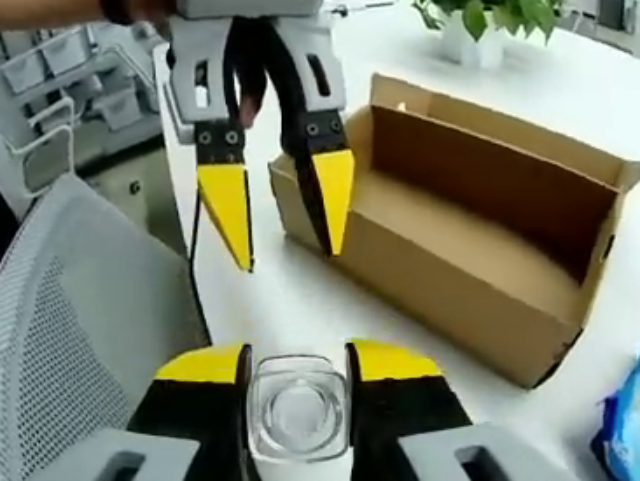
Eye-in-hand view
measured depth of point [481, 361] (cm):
26.0
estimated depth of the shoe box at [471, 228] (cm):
35.5
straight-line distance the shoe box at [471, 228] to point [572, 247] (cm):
11.0
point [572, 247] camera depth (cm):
29.7
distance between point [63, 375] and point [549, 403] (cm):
33.8
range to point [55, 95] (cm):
210.2
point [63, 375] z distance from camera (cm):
18.6
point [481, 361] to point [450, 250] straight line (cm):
11.7
